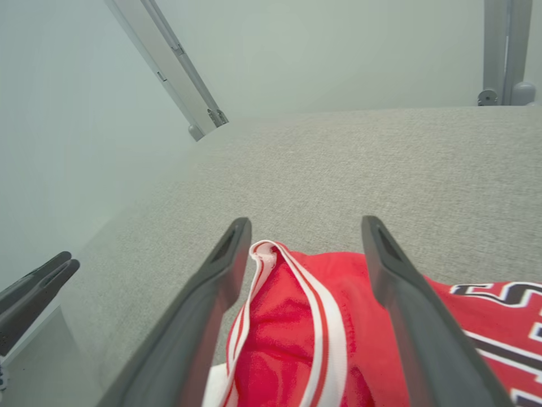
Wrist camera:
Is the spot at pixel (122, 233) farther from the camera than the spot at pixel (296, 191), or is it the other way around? Comparing the spot at pixel (122, 233) with the spot at pixel (296, 191), the object at greater depth is the spot at pixel (122, 233).
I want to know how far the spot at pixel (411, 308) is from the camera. The z-distance from the camera to the spot at pixel (411, 308) is 0.069 metres.
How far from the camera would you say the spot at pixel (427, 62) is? The camera sees the spot at pixel (427, 62) at a depth of 0.579 metres.
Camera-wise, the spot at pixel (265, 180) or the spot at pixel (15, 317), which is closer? In the depth comparison of the spot at pixel (265, 180) and the spot at pixel (15, 317), the closer one is the spot at pixel (15, 317).
